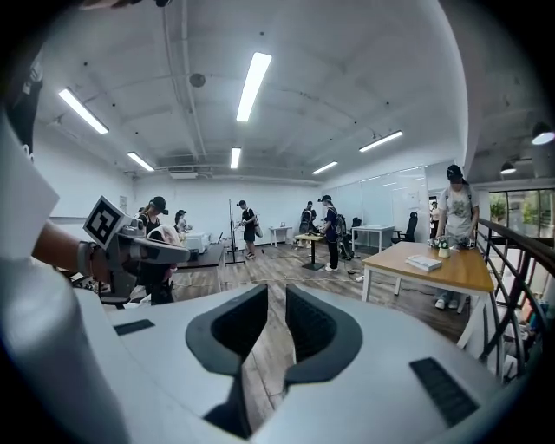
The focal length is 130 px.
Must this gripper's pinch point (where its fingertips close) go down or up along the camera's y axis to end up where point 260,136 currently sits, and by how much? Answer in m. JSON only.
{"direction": "up", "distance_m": 2.689}

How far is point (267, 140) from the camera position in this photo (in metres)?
3.889

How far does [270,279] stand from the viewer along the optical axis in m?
2.423

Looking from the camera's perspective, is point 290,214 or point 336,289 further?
point 290,214

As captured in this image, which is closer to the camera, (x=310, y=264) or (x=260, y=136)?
(x=310, y=264)

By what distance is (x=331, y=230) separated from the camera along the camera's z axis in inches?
98.03

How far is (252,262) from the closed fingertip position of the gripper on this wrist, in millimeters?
3631

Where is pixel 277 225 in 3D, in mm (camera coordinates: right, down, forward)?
(56, 207, 5666)

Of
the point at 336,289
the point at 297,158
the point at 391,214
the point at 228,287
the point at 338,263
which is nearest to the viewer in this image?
the point at 336,289

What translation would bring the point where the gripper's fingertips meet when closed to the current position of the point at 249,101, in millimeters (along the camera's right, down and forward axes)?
(-376, -1742, 1333)

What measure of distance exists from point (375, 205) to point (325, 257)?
2.512 meters

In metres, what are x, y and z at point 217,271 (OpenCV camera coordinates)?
(-0.613, 0.525, 1.239)

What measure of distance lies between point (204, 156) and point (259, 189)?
2.553 meters

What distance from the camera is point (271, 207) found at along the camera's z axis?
5.612 meters

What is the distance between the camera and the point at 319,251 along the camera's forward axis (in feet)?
13.332

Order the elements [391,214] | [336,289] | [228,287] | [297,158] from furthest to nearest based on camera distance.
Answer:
1. [297,158]
2. [391,214]
3. [228,287]
4. [336,289]

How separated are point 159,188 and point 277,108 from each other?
5120 millimetres

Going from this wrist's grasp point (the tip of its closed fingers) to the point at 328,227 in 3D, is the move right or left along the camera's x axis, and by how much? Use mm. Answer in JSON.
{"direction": "right", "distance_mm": 1037}

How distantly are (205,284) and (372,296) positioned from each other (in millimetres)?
2827

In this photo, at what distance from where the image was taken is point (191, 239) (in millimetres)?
1511

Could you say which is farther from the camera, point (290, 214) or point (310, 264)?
point (290, 214)

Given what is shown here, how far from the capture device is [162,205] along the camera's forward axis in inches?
51.73

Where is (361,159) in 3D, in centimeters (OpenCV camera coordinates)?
(307.8, -226.2, 403.4)

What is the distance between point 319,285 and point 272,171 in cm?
471.9

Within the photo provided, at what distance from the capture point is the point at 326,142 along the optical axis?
4106 mm

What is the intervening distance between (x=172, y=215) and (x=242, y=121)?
4.147m

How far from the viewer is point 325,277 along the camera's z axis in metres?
2.324
